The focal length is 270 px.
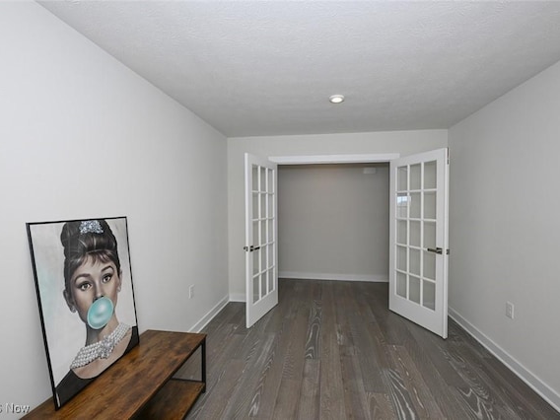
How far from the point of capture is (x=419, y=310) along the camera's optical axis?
2.99 metres

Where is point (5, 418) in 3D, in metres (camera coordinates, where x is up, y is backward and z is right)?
(-0.91, -1.23, -1.20)

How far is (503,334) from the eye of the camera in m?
2.30

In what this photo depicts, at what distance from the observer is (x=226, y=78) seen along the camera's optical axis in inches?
82.4

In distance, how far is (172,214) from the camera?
8.26 feet

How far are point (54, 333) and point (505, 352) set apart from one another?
3.23 meters

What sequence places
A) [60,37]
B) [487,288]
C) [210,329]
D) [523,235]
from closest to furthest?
1. [60,37]
2. [523,235]
3. [487,288]
4. [210,329]

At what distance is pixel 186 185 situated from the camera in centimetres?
277

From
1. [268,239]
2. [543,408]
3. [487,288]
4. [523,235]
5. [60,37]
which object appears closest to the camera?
[60,37]

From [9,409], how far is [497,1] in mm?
2918

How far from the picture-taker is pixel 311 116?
9.76 feet

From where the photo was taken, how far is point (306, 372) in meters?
2.19

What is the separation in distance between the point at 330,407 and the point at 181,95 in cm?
273

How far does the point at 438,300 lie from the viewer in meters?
2.79

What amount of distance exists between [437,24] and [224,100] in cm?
176

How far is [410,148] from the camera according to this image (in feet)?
11.4

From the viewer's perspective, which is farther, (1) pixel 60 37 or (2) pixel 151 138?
(2) pixel 151 138

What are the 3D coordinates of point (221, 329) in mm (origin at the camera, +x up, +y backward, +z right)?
(-1316, -2985, -639)

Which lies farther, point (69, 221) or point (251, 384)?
point (251, 384)

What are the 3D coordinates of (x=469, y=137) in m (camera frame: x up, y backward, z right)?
(0.79, -2.87, 2.08)

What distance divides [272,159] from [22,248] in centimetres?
286

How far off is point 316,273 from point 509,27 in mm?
4217

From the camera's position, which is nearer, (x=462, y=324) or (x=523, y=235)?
(x=523, y=235)
